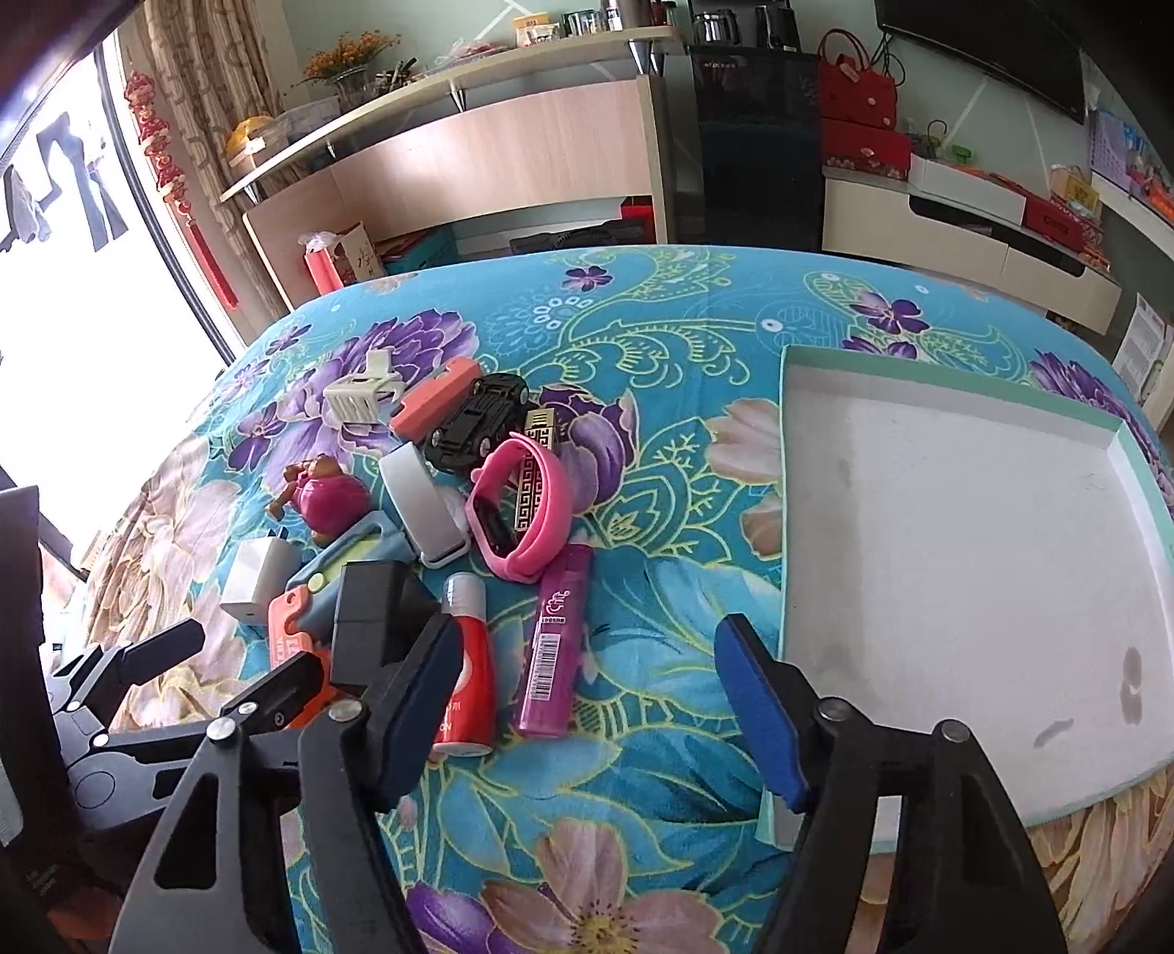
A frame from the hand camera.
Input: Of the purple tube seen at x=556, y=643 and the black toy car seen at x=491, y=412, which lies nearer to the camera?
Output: The purple tube.
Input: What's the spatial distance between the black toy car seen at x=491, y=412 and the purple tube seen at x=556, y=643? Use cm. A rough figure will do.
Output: 13 cm.
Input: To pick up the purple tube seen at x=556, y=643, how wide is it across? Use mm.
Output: 19 mm.
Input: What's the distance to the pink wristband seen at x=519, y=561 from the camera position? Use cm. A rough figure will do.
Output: 18 cm.
